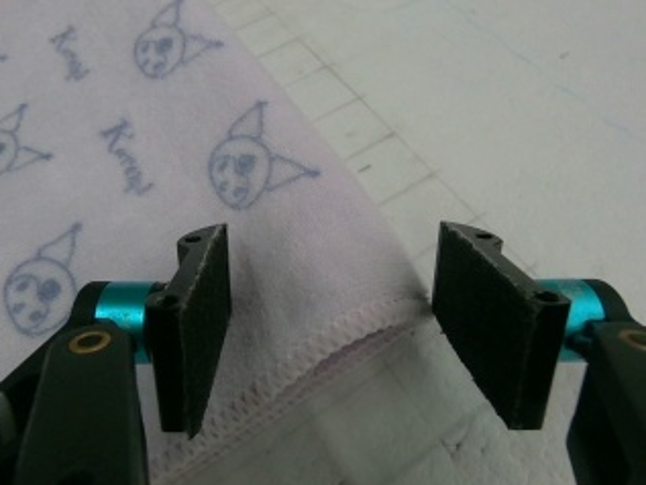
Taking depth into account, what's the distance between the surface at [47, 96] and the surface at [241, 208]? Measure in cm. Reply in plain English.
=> About 9.9 cm apart.
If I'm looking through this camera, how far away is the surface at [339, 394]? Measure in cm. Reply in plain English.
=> Looks like 10.3 cm.
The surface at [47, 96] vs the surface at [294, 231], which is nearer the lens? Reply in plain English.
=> I'd say the surface at [294, 231].
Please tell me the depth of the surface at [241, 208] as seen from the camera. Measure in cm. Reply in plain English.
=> Roughly 11.5 cm from the viewpoint.
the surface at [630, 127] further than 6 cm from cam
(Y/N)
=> Y
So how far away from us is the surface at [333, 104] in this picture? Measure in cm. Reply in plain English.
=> It's roughly 15.0 cm from the lens.
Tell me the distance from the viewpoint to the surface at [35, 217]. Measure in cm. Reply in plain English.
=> 12.3 cm.
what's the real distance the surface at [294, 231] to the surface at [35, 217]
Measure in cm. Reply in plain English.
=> 8.0 cm or so.
